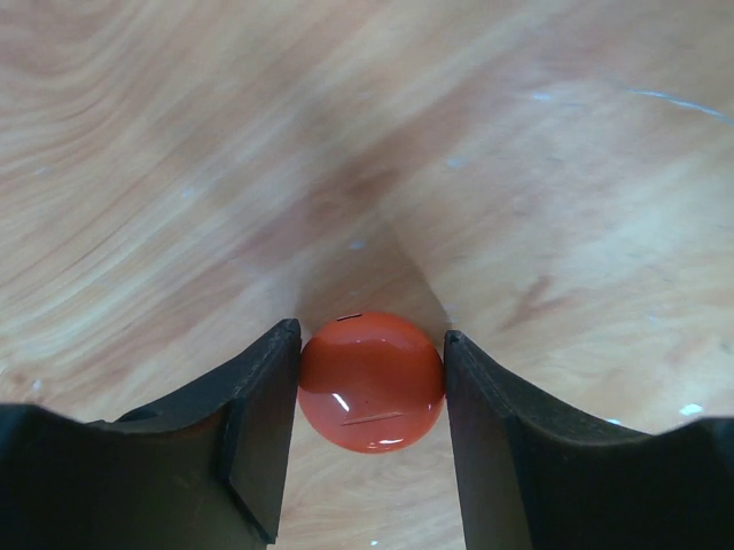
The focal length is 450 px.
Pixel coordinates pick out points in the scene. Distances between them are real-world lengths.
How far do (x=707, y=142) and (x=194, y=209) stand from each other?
6.07 inches

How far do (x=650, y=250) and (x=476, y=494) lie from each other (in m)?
0.094

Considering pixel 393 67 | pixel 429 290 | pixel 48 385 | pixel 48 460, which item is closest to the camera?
pixel 48 460

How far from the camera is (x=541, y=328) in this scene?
0.487 feet

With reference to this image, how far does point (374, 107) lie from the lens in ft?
0.424

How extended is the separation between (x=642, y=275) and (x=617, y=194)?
2.8 centimetres

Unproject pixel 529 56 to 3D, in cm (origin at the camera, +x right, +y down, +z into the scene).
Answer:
(4.2, -6.1, 12.1)

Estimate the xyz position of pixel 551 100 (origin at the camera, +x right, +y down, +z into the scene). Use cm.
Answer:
(5.0, -5.0, 12.5)

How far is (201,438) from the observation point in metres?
0.061

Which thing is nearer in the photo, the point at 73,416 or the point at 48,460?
the point at 48,460

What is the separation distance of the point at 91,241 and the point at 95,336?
0.037m

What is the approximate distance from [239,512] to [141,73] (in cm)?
12.3

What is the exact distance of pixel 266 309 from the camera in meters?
0.155

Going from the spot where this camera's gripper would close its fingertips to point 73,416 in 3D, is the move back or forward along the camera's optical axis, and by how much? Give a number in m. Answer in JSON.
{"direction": "forward", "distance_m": 0.030}

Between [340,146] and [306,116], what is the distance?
1.3 cm

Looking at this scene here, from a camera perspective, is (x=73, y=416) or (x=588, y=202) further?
(x=73, y=416)

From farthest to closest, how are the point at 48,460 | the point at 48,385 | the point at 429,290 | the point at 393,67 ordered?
the point at 48,385 > the point at 429,290 > the point at 393,67 > the point at 48,460

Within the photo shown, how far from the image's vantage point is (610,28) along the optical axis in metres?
0.117

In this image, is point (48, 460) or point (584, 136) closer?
point (48, 460)

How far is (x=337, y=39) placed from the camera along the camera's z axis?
12.4 centimetres

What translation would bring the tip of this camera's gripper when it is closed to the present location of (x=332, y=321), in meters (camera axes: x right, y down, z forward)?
(-0.013, -0.005, -0.006)

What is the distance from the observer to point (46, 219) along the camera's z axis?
0.492 feet

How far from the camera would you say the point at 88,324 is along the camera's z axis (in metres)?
0.163

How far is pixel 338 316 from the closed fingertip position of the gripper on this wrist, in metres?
0.013

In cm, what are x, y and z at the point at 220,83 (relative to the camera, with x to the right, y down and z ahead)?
(-4.5, -5.7, 13.0)

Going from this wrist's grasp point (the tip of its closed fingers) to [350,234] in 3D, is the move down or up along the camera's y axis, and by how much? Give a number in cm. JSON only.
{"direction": "up", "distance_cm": 3.3}

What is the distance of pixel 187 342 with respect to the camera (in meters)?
0.162
